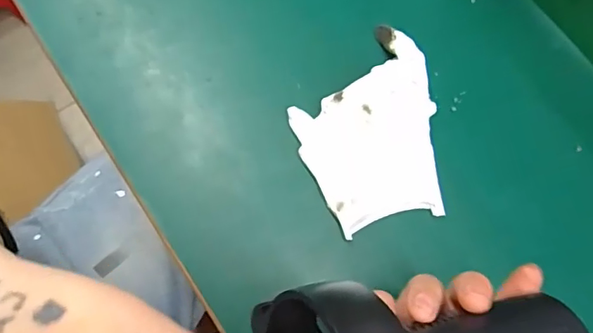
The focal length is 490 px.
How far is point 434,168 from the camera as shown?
1.167ft

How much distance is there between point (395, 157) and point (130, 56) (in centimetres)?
22.1

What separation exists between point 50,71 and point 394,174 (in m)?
1.070

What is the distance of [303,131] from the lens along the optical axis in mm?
359

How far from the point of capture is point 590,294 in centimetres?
34.4

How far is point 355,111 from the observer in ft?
1.160

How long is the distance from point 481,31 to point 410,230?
0.175 metres

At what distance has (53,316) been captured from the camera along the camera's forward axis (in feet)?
0.475

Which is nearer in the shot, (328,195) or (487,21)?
(328,195)

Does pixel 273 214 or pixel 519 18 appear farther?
pixel 519 18

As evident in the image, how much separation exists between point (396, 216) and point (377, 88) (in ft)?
0.305

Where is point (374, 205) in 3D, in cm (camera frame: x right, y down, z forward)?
(5.5, 2.8, 34.8)

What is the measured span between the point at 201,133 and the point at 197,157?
1.9cm

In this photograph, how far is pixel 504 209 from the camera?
35.8 centimetres

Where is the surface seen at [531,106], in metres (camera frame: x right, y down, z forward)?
(0.183, -0.046, 0.382)

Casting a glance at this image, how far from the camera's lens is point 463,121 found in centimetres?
37.5

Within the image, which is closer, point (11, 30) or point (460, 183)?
point (460, 183)

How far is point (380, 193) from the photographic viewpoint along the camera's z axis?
1.146 ft

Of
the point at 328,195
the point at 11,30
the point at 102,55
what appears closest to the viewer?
the point at 328,195

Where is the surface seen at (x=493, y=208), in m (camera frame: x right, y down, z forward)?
(0.143, 0.031, 0.358)

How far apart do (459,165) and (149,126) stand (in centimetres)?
23.4

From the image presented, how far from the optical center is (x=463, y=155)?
1.206 feet

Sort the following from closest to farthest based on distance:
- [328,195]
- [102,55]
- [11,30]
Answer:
[328,195]
[102,55]
[11,30]
